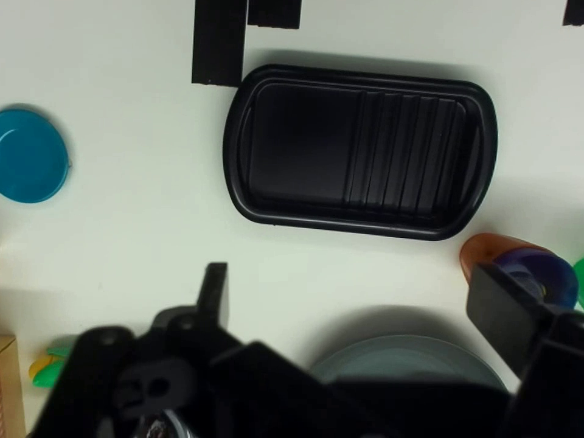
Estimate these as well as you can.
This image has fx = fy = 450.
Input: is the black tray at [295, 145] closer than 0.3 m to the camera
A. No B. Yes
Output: A. No
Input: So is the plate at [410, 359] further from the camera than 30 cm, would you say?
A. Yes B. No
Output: A. Yes
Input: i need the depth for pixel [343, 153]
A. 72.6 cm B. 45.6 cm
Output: B. 45.6 cm
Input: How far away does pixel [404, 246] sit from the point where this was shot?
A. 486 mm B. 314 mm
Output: A. 486 mm
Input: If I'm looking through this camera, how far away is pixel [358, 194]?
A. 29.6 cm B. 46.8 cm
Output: B. 46.8 cm
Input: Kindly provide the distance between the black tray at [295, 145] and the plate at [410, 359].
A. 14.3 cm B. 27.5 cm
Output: B. 27.5 cm
